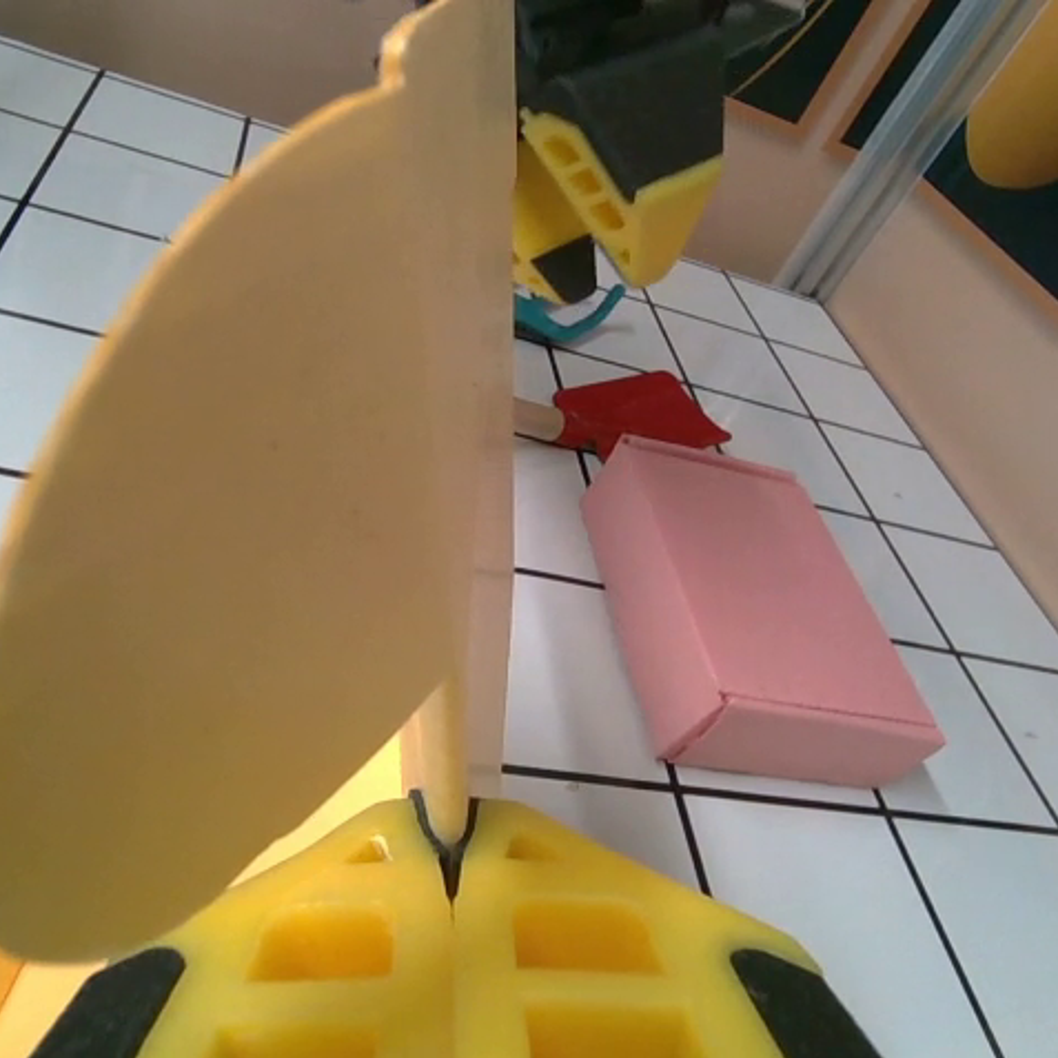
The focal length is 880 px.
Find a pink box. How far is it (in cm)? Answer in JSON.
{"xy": [759, 655], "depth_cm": 33.1}
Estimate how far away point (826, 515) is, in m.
0.509
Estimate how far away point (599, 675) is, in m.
0.355
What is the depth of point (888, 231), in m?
0.752
